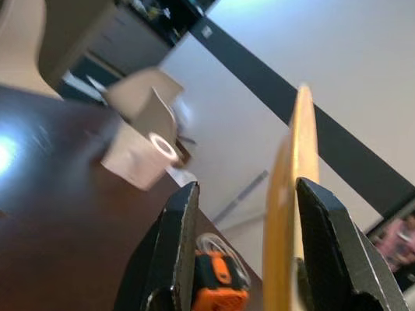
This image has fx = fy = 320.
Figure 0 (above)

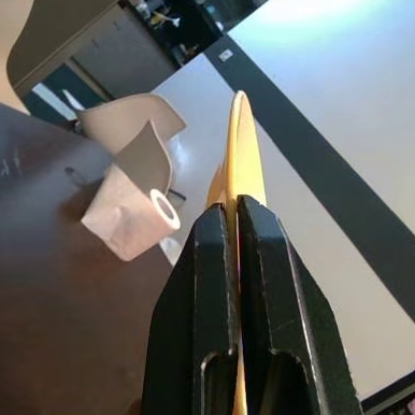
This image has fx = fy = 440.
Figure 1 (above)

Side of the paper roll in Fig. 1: left.
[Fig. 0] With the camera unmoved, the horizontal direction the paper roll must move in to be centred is right.
